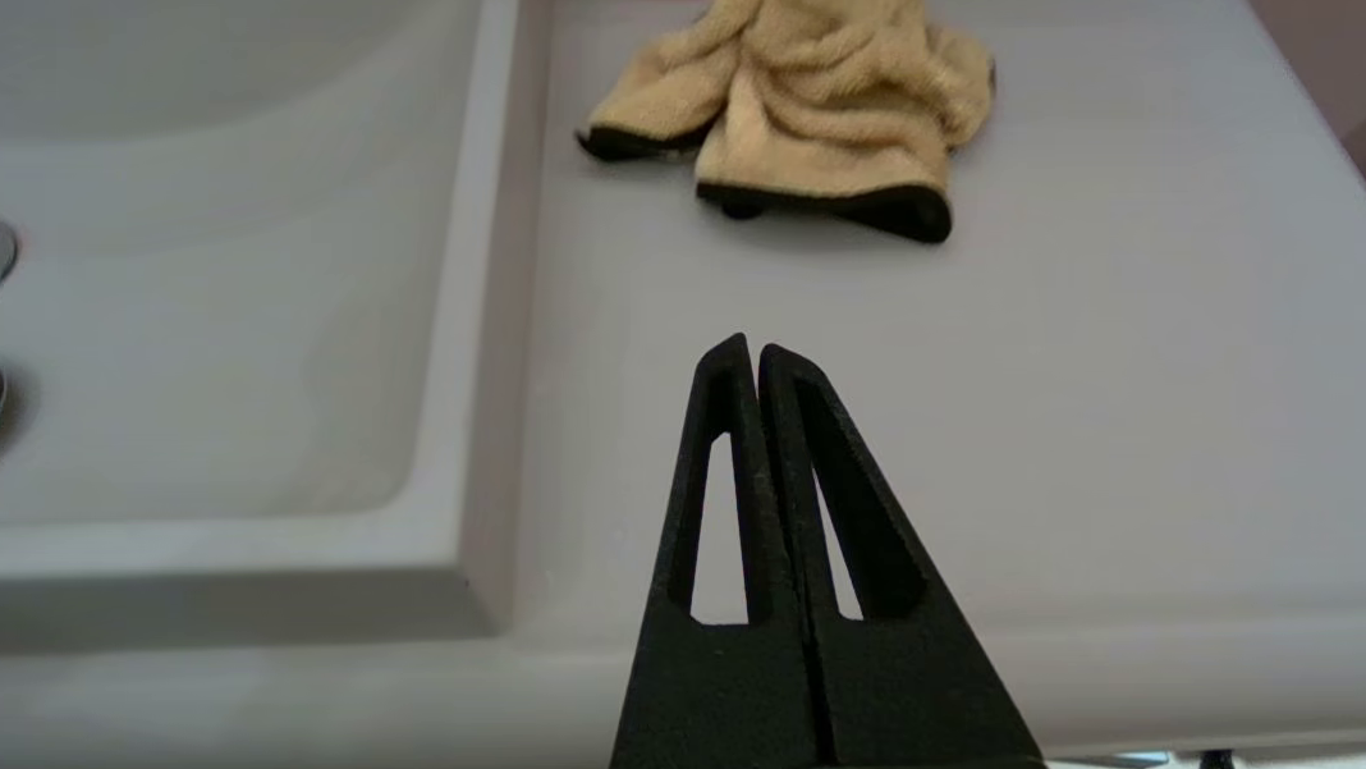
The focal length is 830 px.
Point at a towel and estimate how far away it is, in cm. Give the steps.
Location: (807, 96)
Opposite edges: (662, 37), (962, 146)
Size in pixels = √((962 − 662)² + (146 − 37)²) = 319 px
Physical size ≈ 13.8 cm
Distance from the camera = focal length × physical size / size in pixels = 830 × 13.8 / 319 = 35.9 cm
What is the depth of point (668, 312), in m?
0.326
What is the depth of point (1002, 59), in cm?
41.2
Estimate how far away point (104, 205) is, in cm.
41.3
